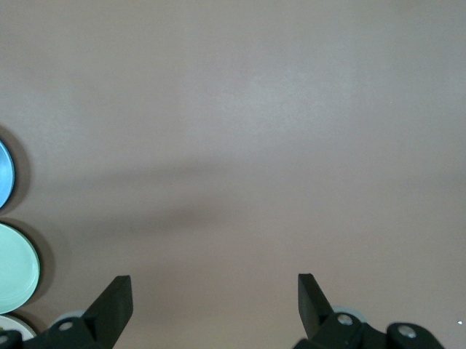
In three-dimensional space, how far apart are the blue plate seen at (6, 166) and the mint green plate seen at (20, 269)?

Roughly 21.3 centimeters

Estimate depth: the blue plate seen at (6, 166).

Roughly 54.0 centimeters

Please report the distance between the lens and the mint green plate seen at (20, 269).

Roughly 57.5 centimeters

